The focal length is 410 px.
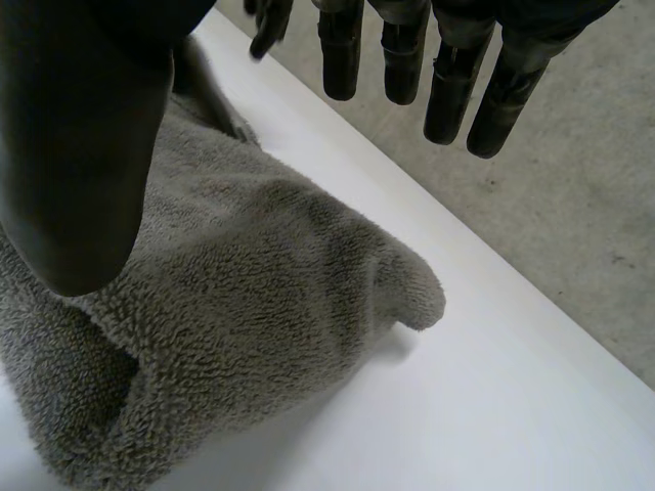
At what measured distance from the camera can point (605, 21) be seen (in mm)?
526

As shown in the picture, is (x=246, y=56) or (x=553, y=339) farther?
(x=246, y=56)

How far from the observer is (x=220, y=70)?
0.583 meters

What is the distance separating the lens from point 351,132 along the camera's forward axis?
699mm

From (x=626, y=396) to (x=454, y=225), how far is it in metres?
0.309

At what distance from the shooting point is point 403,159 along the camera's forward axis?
2.299 ft

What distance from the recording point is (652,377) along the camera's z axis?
0.566 m

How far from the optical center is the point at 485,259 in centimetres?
59.5

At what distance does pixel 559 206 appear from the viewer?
590 millimetres

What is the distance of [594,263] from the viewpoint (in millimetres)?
580

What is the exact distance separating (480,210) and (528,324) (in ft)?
0.691

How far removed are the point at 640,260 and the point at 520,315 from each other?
0.199 m

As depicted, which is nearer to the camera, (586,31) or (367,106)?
(586,31)

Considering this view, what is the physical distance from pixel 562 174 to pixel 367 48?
0.379m

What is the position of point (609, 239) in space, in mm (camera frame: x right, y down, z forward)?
(404, -3, 565)

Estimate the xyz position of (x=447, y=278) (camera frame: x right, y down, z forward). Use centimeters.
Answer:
(14.8, 4.4, 48.3)

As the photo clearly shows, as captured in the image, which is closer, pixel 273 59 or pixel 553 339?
pixel 553 339

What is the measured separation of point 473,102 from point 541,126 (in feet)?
0.350

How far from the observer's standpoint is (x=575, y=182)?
22.61 inches

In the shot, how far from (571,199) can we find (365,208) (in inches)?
12.55

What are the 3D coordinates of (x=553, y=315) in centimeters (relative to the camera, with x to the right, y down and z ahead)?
(32.8, 10.5, 57.2)
